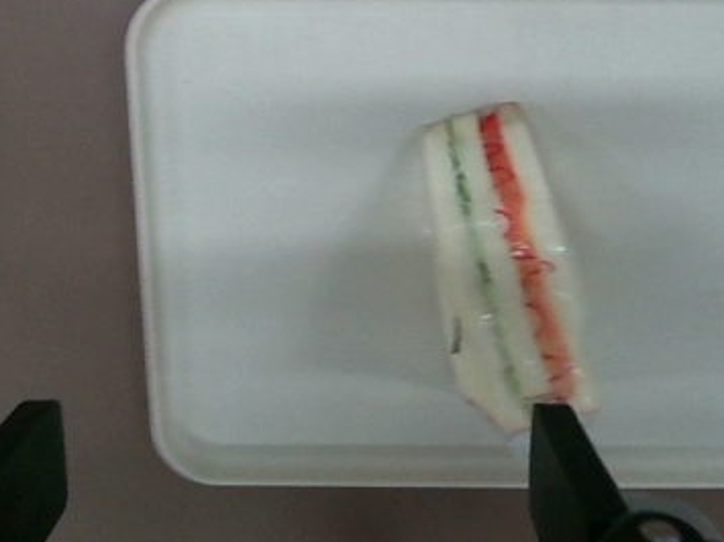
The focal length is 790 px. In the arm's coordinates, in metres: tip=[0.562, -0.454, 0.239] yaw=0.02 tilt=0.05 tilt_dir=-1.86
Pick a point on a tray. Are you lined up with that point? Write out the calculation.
Tray: at (278, 210)
Going straight down, the gripper lands at: (342, 164)
Error right in the picture ≈ -0.032 m
Error up in the picture ≈ -0.023 m
Picture right, in the arm's axes = (cos(yaw), sin(yaw)) = (cos(0.02), sin(0.02)) = (1.000, 0.020)
Picture up, in the arm's axes = (-sin(yaw), cos(yaw)) = (-0.020, 1.000)
Move = error right * picture right + error up * picture up = -0.032 * (1.000, 0.020) + (-0.023) * (-0.020, 1.000) = (-0.032, -0.024) m
Goal = tip + move = (0.562, -0.454) + (-0.032, -0.024) = (0.530, -0.478) m
Distance to move = sqrt((-0.032)^2 + (-0.024)^2) = 0.040 m
Lined up (within 0.02 m)? 0.040 >= 0.02, so no
